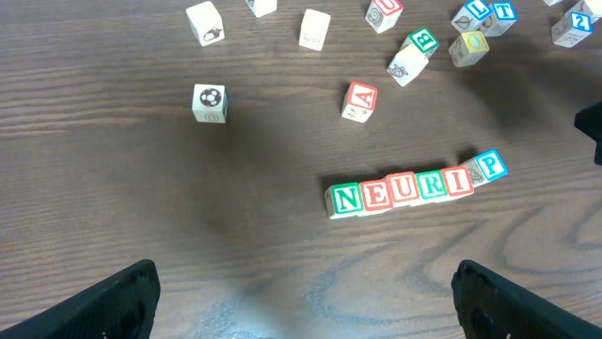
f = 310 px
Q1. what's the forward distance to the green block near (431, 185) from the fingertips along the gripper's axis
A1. About 20 cm

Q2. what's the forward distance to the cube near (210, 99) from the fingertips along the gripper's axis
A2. About 24 cm

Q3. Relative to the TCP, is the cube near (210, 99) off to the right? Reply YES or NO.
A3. NO

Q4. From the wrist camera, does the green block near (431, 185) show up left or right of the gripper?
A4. Right

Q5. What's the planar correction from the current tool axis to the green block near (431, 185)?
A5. 13 cm right; 8 cm down

